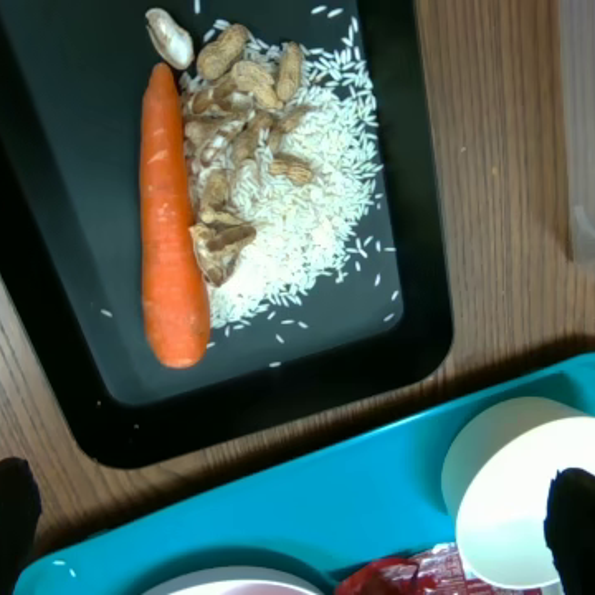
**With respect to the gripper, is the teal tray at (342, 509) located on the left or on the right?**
right

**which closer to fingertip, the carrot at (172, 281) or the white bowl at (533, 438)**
the carrot

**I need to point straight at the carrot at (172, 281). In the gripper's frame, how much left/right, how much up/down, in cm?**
left: 5.4cm, then down: 2.7cm

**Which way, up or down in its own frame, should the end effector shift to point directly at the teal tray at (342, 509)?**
down

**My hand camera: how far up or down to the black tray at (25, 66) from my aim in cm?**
up: 6.1cm

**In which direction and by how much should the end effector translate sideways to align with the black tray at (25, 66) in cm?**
left: 11.3cm

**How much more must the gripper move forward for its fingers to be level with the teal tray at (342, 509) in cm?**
about 17.7cm

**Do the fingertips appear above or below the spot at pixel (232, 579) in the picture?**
above

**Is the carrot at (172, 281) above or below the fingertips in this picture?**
above

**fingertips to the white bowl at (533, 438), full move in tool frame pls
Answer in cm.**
right: 13.2cm, then down: 12.6cm, then forward: 16.0cm

